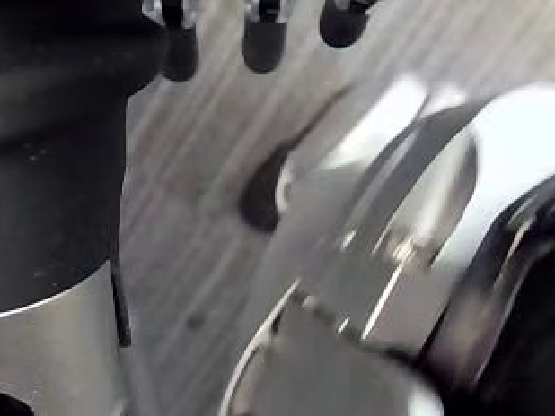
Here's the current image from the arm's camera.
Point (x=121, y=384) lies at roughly 8.0 centimetres from the camera.
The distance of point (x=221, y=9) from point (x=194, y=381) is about 44.7 centimetres.
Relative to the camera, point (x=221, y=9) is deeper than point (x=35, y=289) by 52.0 centimetres.
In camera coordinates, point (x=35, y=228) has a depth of 5.7 centimetres.
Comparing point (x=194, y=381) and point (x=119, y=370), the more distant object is point (x=194, y=381).
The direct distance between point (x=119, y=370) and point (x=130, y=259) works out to 59.8 centimetres.
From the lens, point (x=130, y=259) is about 65.4 centimetres away.
